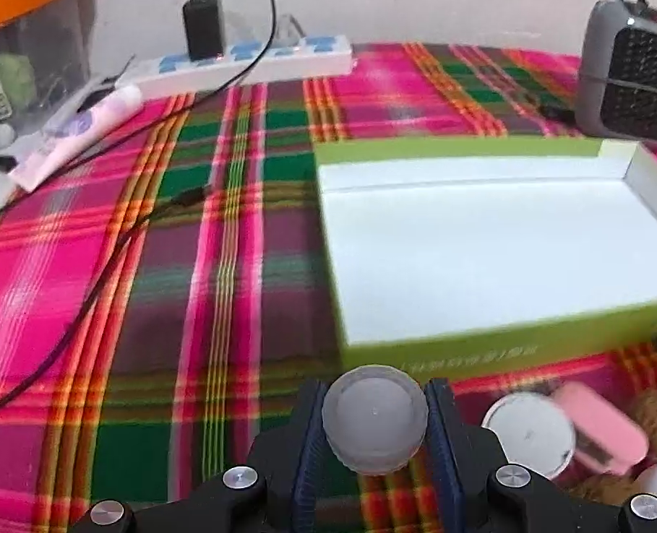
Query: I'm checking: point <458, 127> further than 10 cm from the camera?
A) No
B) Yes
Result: B
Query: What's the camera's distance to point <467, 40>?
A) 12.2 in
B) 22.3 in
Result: B
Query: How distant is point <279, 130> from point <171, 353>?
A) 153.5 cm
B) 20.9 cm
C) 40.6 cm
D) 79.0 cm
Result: B
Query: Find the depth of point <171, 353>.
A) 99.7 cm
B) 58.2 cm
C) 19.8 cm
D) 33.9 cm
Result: C
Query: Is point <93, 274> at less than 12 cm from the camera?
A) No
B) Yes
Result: A
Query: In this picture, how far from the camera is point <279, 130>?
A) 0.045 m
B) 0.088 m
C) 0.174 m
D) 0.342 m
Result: D
